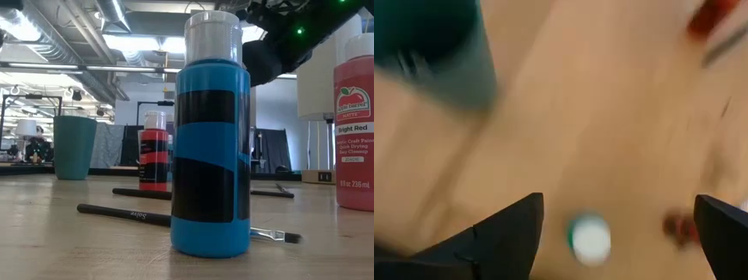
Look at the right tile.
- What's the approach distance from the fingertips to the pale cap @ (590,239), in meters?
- Close to 0.064 meters.
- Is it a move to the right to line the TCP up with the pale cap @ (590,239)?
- No.
